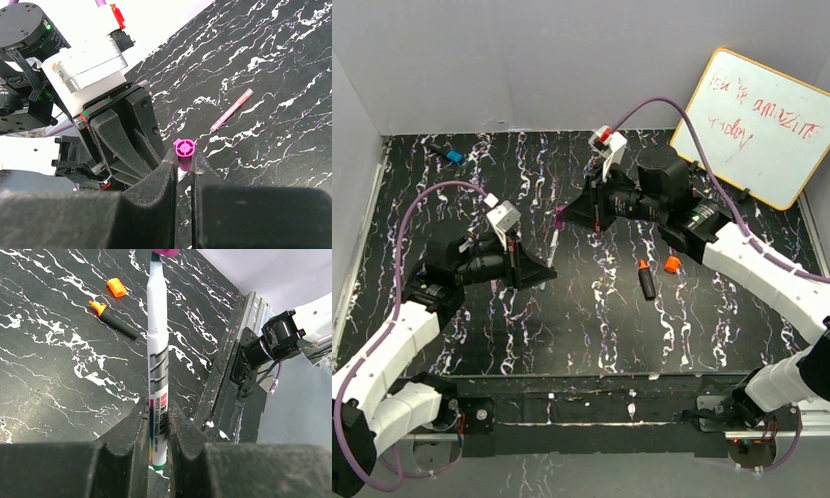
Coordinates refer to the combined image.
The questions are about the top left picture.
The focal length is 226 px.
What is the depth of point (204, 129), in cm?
49.1
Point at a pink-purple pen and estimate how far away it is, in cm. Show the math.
Location: (231, 109)
Endpoints: (211, 132), (251, 90)
Apparent size = √((251 − 211)² + (132 − 90)²) = 58 px
Real size ≈ 12.3 cm
Distance from the camera = focal length × real size / apparent size = 226 × 12.3 / 58 = 47.9 cm
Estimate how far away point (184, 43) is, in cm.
61.7
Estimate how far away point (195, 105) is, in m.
0.53
